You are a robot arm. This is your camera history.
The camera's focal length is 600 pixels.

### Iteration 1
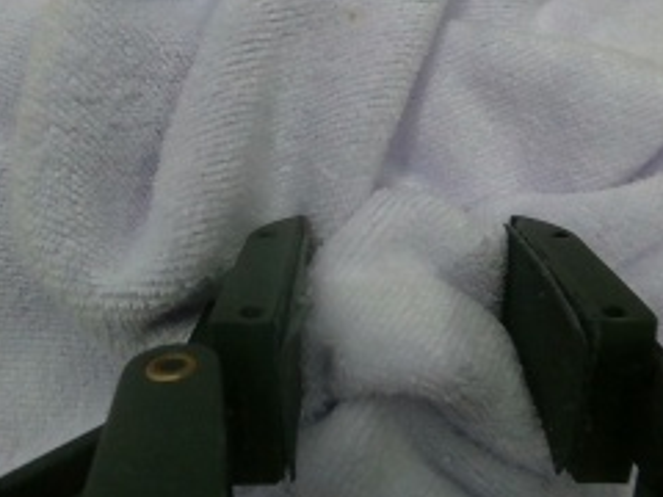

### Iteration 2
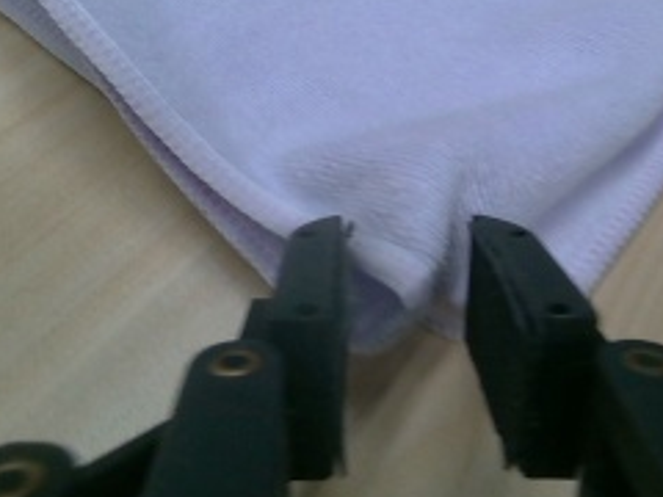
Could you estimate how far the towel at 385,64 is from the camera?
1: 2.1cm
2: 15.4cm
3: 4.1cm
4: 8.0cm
2: 15.4cm
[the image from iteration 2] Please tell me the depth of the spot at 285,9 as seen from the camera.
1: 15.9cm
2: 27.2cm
1: 15.9cm
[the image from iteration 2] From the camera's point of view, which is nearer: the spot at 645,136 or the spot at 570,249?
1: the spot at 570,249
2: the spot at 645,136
1: the spot at 570,249
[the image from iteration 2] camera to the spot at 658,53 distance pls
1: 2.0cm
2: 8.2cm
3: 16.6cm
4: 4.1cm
3: 16.6cm
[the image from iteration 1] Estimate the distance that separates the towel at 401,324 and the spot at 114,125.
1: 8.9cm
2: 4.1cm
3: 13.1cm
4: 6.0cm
4: 6.0cm
